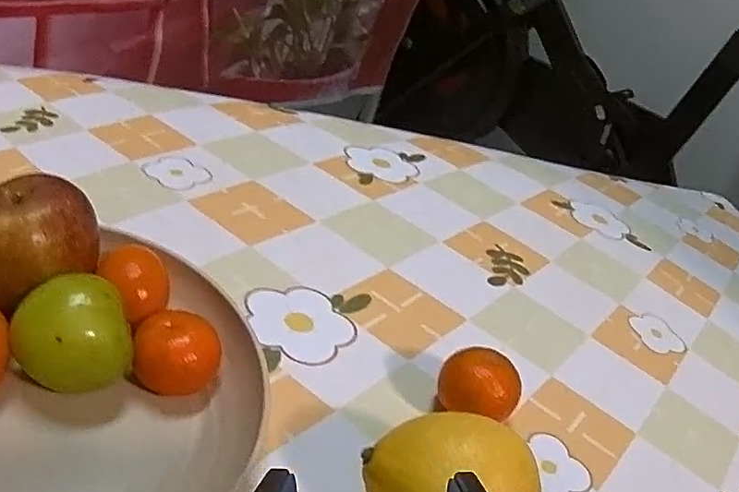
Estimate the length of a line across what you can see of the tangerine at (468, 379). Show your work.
True size ≈ 3.8 cm
Endpoints: (438, 373), (522, 391)
Size in the image = √((522 − 438)² + (391 − 373)²) = 86 px
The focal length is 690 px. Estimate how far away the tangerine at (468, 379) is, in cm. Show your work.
Distance = focal length × true size ÷ size in the image = 690 × 3.8 ÷ 86 = 30.5 cm
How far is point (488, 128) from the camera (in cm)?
145.0
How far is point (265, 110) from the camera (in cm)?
52.9
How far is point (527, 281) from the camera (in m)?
0.426
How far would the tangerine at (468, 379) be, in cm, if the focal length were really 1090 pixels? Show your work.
Distance = focal length × true size ÷ size in the image = 1090 × 3.8 ÷ 86 = 48.2 cm
